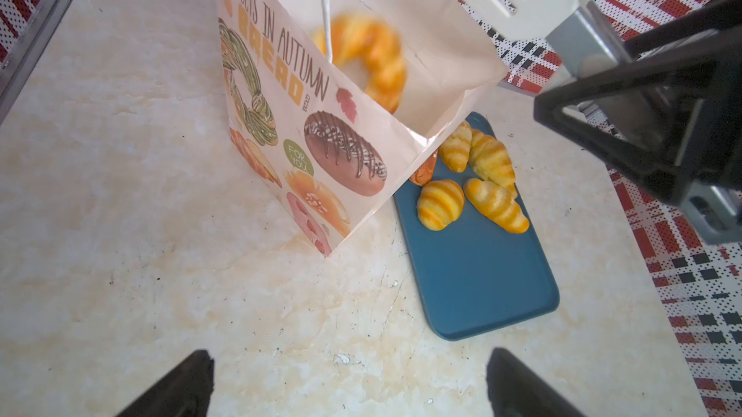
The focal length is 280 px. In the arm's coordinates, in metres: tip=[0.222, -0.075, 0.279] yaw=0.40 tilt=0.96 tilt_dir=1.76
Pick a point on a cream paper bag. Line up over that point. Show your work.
Cream paper bag: pixel (331, 151)
Going straight down, the gripper lands at: (278, 360)
Error right in the picture ≈ 0.011 m
Error up in the picture ≈ 0.142 m
Picture right, in the arm's axes = (cos(yaw), sin(yaw)) = (cos(0.40), sin(0.40)) = (0.921, 0.389)
Picture up, in the arm's axes = (-sin(yaw), cos(yaw)) = (-0.389, 0.921)
Move = error right × picture right + error up × picture up = 0.011 × (0.921, 0.389) + 0.142 × (-0.389, 0.921) = (-0.045, 0.135) m
Goal = tip + move = (0.222, -0.075) + (-0.045, 0.135) = (0.177, 0.060) m
Distance to move = √((-0.045)² + 0.135²) = 0.142 m
Lined up before moving (within 0.02 m)? 0.142 ≥ 0.02, so no
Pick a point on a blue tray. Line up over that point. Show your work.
Blue tray: pixel (482, 272)
Going straight down, the gripper lands at: (278, 360)
Error right in the picture ≈ 0.310 m
Error up in the picture ≈ 0.117 m
Picture right, in the arm's axes = (cos(yaw), sin(yaw)) = (cos(0.40), sin(0.40)) = (0.921, 0.389)
Picture up, in the arm's axes = (-sin(yaw), cos(yaw)) = (-0.389, 0.921)
Move = error right × picture right + error up × picture up = 0.310 × (0.921, 0.389) + 0.117 × (-0.389, 0.921) = (0.240, 0.228) m
Goal = tip + move = (0.222, -0.075) + (0.240, 0.228) = (0.462, 0.153) m
Distance to move = √(0.240² + 0.228²) = 0.331 m
Lined up before moving (within 0.02 m)? 0.331 ≥ 0.02, so no
